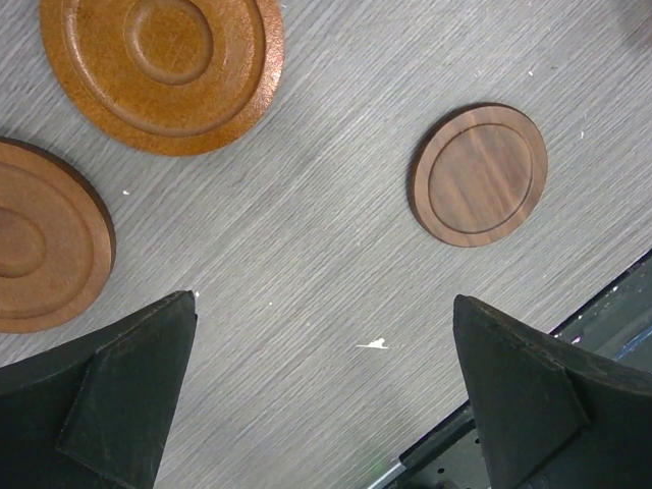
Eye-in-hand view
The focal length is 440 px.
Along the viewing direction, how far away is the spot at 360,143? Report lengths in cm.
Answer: 25.4 cm
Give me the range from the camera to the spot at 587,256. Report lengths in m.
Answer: 0.314 m
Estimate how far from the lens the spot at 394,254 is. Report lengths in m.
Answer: 0.286 m
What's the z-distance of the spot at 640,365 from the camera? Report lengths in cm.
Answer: 36.2 cm
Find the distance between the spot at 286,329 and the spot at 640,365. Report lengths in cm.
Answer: 30.1 cm
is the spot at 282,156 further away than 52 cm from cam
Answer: no
